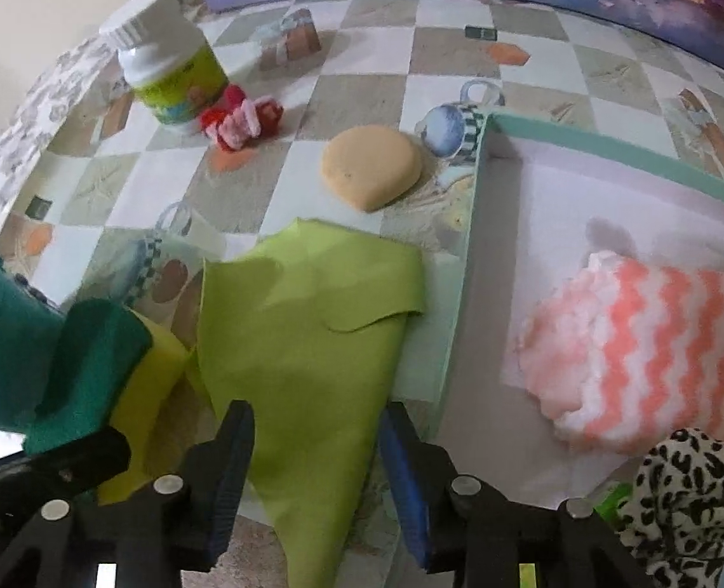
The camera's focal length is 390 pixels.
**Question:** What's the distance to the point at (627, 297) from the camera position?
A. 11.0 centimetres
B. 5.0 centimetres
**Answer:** A

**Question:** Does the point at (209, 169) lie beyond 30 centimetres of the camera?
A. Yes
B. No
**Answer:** B

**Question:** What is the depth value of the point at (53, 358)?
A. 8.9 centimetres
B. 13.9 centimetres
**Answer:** B

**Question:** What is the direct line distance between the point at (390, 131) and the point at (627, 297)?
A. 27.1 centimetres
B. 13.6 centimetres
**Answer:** B

